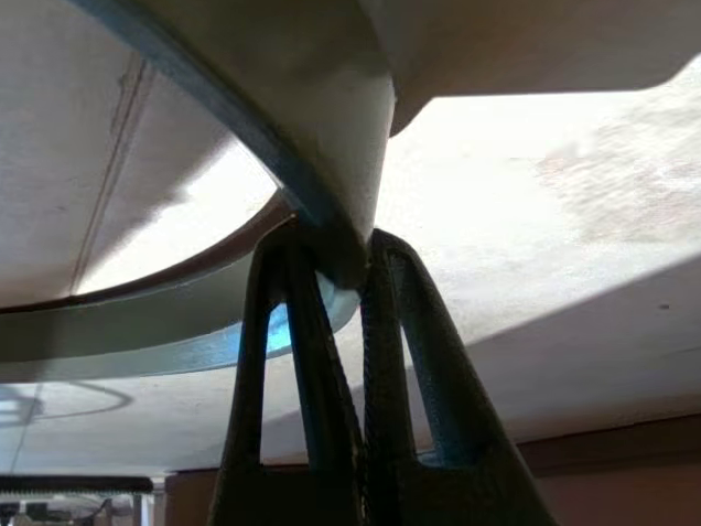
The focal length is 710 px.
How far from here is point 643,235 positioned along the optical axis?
0.198m

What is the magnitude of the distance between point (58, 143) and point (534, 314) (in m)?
0.188

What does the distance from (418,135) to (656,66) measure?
0.040 m

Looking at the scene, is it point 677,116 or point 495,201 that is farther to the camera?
point 495,201

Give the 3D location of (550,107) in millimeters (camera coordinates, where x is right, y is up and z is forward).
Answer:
(35, 27, 129)

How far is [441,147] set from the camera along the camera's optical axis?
139 millimetres

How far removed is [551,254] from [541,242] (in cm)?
1.2

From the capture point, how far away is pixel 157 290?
188 mm

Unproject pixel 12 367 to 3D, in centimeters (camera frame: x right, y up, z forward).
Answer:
(-10.3, -3.2, 20.7)

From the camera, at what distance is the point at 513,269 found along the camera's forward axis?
0.214 m

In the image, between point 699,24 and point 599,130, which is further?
point 599,130

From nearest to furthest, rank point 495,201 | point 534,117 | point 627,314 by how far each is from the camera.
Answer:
point 534,117 → point 495,201 → point 627,314

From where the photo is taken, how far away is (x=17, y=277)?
0.183 m

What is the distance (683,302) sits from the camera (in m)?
0.261

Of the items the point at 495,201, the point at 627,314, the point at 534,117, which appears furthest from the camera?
the point at 627,314

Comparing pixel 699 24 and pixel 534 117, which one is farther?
pixel 534 117

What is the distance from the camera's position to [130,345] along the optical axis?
193mm

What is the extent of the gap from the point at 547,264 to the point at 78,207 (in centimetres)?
13.2

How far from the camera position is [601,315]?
270mm

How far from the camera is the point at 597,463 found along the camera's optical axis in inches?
23.86

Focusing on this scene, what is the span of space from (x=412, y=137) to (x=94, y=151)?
59 mm

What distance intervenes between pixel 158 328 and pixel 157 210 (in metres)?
0.047

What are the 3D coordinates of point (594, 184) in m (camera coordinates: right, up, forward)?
(0.053, 0.017, 0.162)
